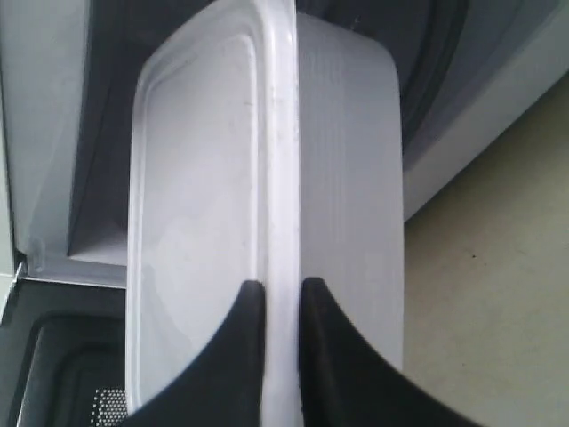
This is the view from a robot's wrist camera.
(1) Which is farther from the spot the photo was taken from, point [505, 122] or point [227, 382]?
Solution: point [505, 122]
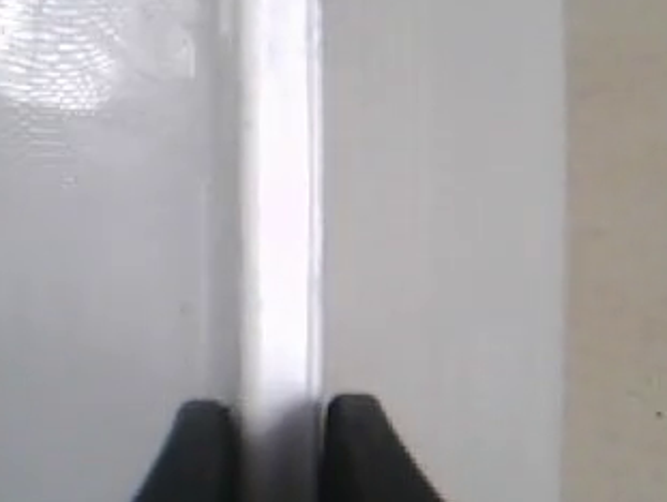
(2) Which is farther from the spot the photo was taken from, point [277, 359] or point [571, 232]?
Solution: point [571, 232]
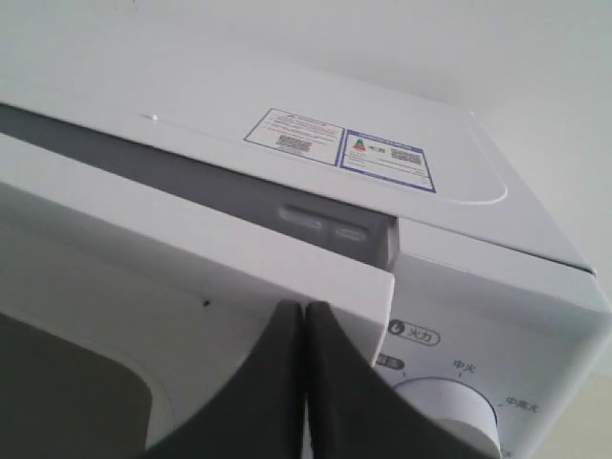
(3) Which is farther from the spot the photo was taken from, point [604, 386] or point [495, 266]?
Solution: point [604, 386]
